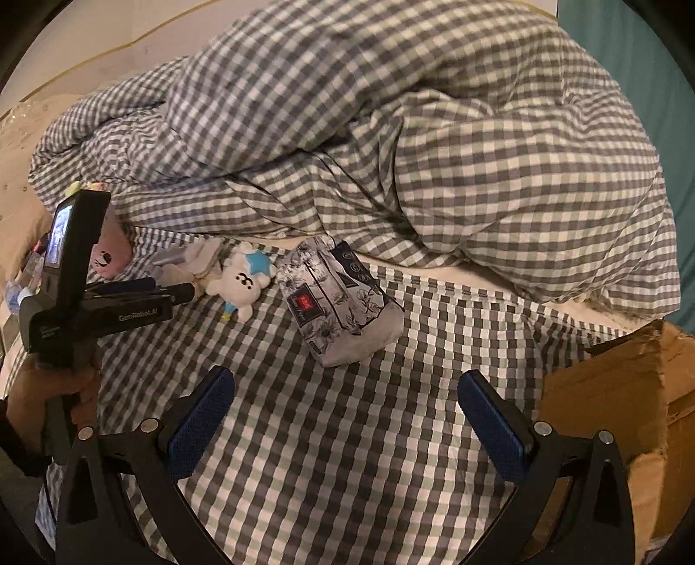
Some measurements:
**I want a half-size crop that excludes the plush toy. Which half do I discard, left or right?**
Left

**Pushed sideways the short way to the frame's border, which border does the plush toy hit, left or right?**
Left

